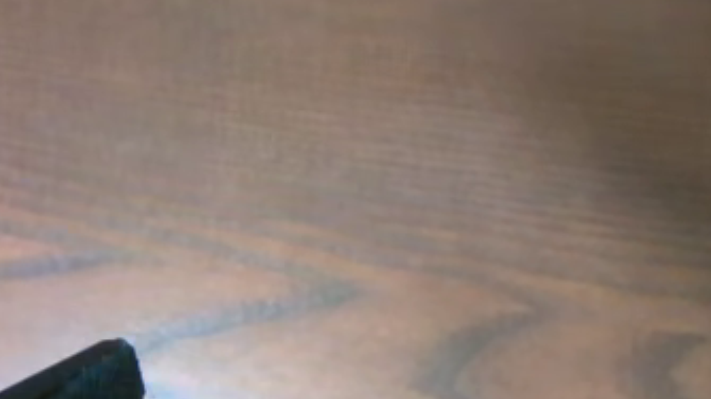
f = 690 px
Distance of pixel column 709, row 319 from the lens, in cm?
That's 29.7 centimetres.
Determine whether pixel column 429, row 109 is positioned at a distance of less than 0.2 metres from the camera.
No
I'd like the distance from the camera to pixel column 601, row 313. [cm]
The camera is 30.3 centimetres from pixel column 601, row 313.
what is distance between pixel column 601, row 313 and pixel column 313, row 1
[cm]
I'd say 20.4 centimetres.
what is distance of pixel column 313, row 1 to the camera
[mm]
Maybe 344 millimetres.
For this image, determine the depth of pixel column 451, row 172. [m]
Approximately 0.321 metres.
